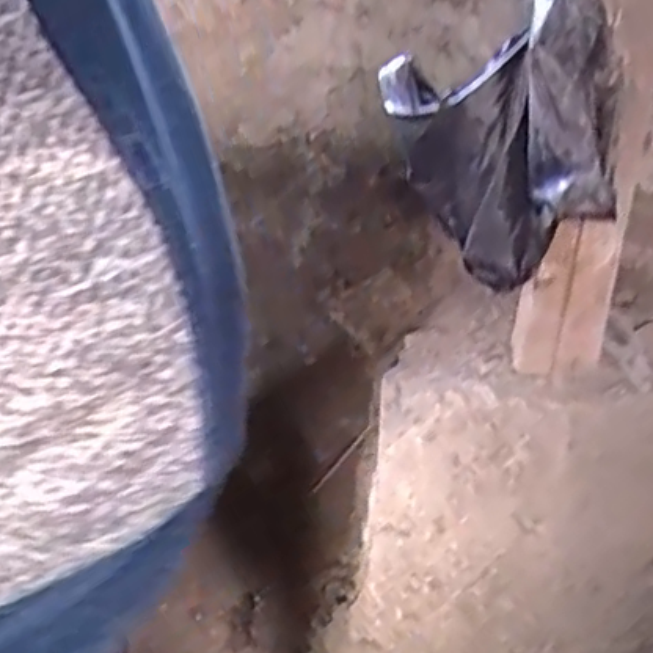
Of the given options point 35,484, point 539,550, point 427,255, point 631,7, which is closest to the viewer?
point 35,484

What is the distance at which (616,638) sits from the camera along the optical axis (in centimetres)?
102.9

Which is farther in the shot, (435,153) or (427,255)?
(427,255)

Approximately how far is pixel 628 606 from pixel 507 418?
0.261m

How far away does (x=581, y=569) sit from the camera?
100.2 cm

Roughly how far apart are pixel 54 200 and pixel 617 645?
1041mm

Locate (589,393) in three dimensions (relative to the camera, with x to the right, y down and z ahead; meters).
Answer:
(0.305, 0.077, 1.026)

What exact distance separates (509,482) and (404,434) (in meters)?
0.134

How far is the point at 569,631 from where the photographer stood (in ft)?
3.369

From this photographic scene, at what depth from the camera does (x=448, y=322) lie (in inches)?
47.90

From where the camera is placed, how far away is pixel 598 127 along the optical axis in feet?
2.843

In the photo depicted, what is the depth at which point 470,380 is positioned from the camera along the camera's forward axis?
105.0cm

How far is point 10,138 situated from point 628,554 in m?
0.980

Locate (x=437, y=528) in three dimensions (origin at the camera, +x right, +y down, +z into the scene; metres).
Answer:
(0.128, 0.234, 1.022)

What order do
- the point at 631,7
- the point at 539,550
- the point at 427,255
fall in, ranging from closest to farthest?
1. the point at 631,7
2. the point at 539,550
3. the point at 427,255

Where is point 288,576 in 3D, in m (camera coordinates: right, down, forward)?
(-0.054, 0.353, 1.243)

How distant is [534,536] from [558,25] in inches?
21.28

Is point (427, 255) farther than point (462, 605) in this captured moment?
Yes

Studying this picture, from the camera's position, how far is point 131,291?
0.529 ft

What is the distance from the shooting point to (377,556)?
3.413 ft

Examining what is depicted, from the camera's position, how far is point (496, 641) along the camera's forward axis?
1.037 metres

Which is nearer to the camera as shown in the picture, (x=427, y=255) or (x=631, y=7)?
(x=631, y=7)

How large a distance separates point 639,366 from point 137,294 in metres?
0.974
